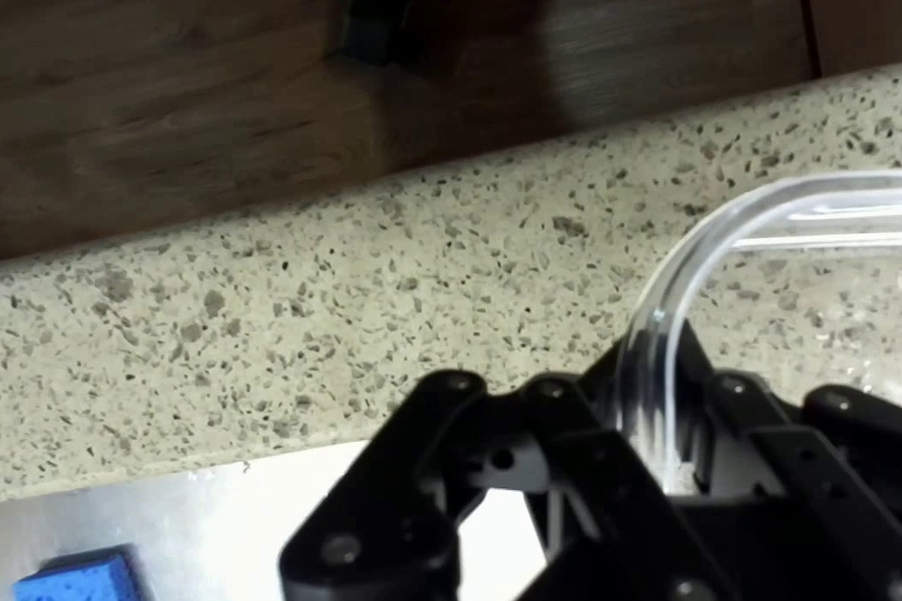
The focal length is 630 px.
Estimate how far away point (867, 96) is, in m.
0.197
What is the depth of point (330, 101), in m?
1.082
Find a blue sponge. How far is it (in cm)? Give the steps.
Location: (80, 586)
Edges: (15, 582), (133, 582)
Size in pixels = 133 - 15 = 118 px
Physical size ≈ 7.6 cm
Depth = focal length * physical size / size in pixels = 630 * 7.6 / 118 = 40.6 cm
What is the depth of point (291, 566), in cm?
8.1
